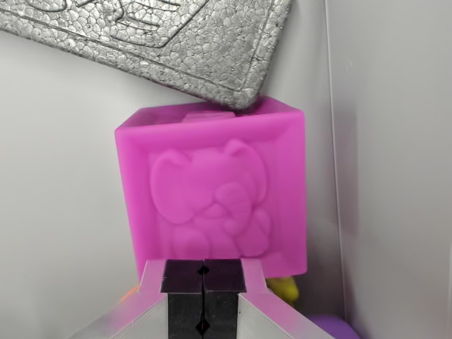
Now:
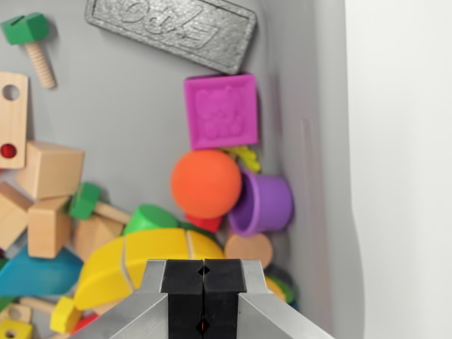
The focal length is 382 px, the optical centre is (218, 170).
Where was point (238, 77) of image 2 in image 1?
[260, 118]
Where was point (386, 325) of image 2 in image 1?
out of view
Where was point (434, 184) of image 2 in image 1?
out of view
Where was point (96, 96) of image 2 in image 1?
out of view
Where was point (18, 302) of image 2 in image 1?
out of view
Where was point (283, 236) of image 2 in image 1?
out of view
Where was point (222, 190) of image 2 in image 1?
out of view
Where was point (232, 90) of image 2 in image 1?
[246, 150]
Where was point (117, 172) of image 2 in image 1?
[4, 303]
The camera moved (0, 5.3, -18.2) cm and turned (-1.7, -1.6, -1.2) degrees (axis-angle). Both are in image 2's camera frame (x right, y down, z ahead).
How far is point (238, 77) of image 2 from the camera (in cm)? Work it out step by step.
Same point in image 1: (260, 118)
Lens distortion: small
Corrected for the turn = (260, 118) rotated by (1.7, 1.6, 1.2) degrees = (272, 107)
Disparity in x = 272 - 238 = 34 px
Pixels from centre = 272 - 218 = 54 px
Depth = (focal length × move right - pixels from centre × move ahead) / disparity = (382 × 0 - 54 × (-18.2)) / 34 = (0 - (-982.8)) / 34 = 982.8 / 34 = 28.9 cm
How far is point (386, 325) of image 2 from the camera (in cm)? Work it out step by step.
Same point in image 1: out of view, so can't triangulate
Depth ≈ 43.1 cm
